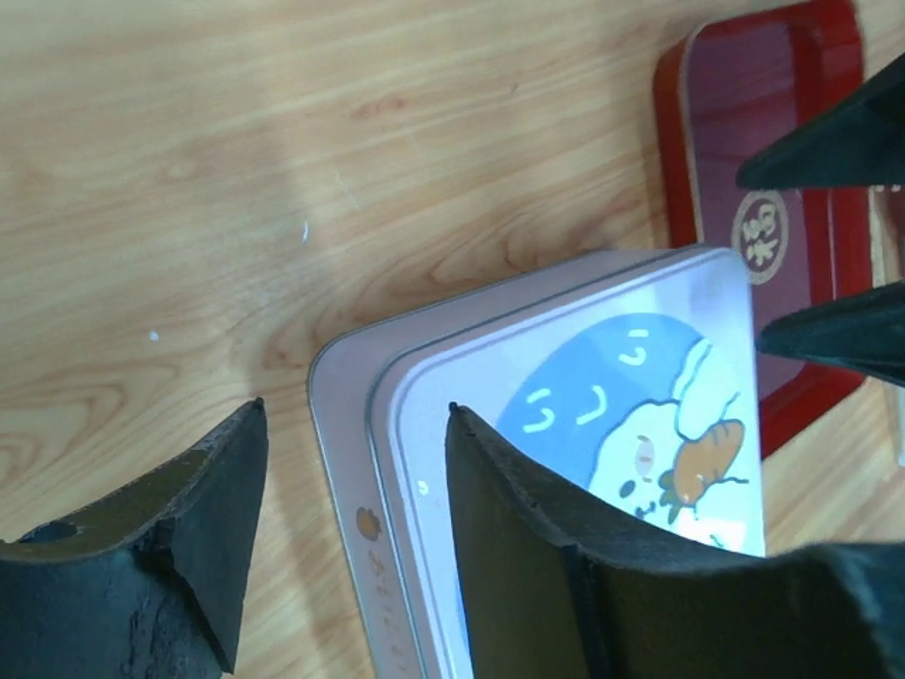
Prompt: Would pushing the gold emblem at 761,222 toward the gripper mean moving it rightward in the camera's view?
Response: no

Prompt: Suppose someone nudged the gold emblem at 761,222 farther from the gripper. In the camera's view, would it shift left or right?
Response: right

